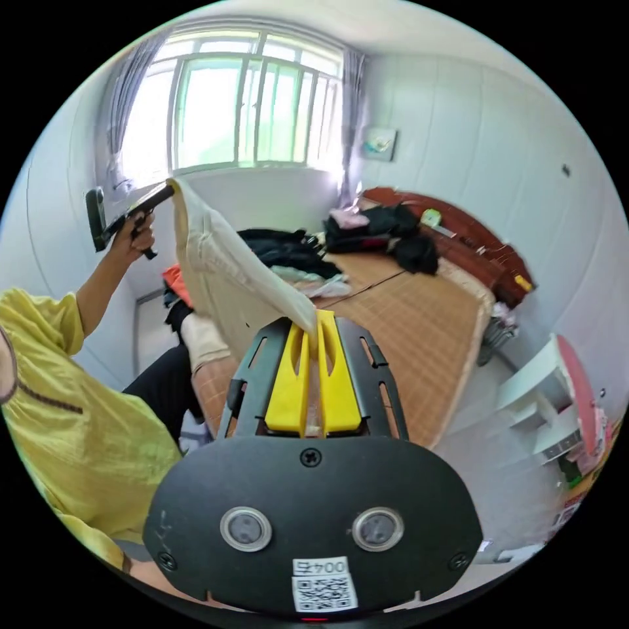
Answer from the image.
Tell me the distance from the viewpoint to the point at 403,226. No need to be exact.
1.3 meters
Tell me the distance from the viewpoint to the point at 391,233. No need to be exact.
1.4 meters
Tell me the distance from the viewpoint to the point at 420,350. No need to be exact.
0.8 meters
Tell me the distance from the viewpoint to the point at 327,230. No need to be exact.
1.4 meters
Tell me the distance from the viewpoint to the point at 424,327. No need to be exact.
0.9 meters
Tell me the distance from the viewpoint to the point at 466,244. No need to be exact.
1.3 meters
Along the viewing direction, how far away is the point at 266,177? No need to be exact.
1.6 meters
